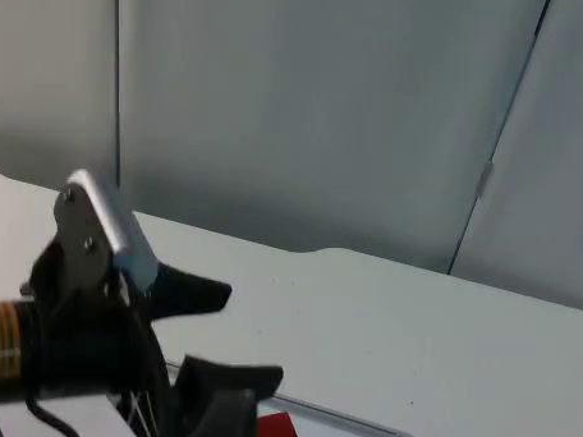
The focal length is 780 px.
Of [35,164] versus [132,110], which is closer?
[132,110]

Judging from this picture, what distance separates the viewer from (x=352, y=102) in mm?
789

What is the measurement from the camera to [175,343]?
28.05 inches

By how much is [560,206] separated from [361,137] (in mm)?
213

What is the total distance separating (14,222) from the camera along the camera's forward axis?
81.4 cm

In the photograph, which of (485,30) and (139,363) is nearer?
(139,363)

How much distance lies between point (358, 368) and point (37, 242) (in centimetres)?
34.9

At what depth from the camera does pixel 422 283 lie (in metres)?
0.838

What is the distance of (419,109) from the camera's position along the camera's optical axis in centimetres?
77.4

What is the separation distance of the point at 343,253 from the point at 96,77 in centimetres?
33.0

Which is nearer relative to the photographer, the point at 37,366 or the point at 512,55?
the point at 37,366

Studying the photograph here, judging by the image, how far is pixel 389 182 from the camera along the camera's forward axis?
83.2 centimetres

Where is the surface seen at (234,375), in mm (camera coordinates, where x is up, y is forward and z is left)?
(-86, 426, 31)

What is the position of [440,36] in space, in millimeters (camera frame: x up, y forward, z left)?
(168, 727, -137)

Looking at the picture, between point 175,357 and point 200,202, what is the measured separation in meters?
0.259

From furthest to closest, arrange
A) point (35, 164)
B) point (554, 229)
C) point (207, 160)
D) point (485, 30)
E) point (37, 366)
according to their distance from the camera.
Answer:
point (35, 164) > point (207, 160) > point (554, 229) > point (485, 30) > point (37, 366)

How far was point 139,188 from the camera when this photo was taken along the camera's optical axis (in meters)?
0.927

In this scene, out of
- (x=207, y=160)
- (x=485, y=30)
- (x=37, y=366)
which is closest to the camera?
(x=37, y=366)

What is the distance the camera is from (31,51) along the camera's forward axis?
85.7 centimetres

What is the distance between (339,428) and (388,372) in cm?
9.3

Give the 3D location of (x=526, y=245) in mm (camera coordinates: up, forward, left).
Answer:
(-29, 831, -249)

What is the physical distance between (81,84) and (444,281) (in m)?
0.453

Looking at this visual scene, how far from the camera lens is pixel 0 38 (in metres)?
0.858
